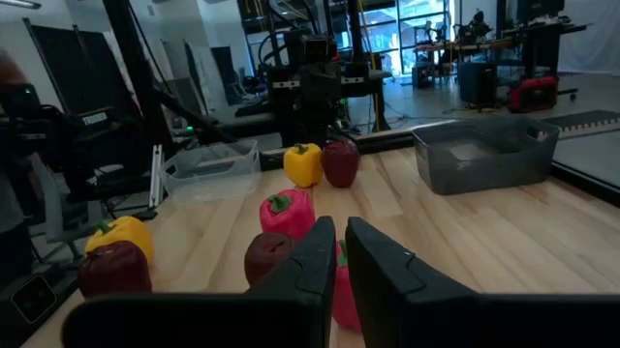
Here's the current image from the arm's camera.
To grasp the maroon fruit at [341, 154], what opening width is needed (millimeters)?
roughly 66 millimetres
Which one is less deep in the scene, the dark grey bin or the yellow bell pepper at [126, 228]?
the yellow bell pepper
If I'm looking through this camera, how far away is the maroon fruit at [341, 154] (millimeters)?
roughly 559 millimetres
